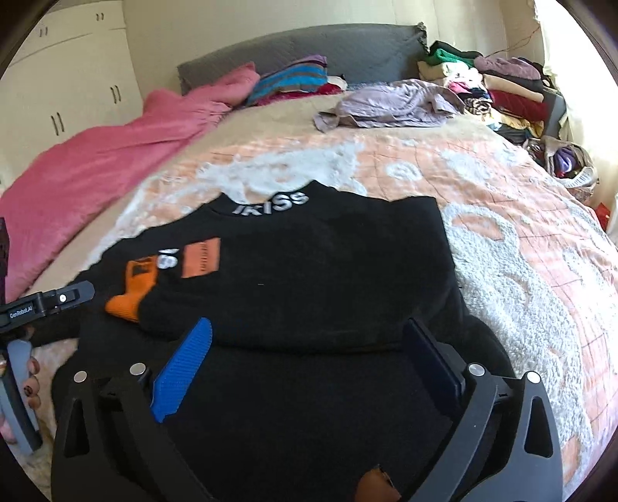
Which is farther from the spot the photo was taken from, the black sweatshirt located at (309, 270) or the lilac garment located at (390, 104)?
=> The lilac garment.
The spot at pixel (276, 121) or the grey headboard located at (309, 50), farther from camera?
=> The grey headboard located at (309, 50).
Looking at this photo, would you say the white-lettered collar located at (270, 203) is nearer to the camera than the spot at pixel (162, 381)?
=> No.
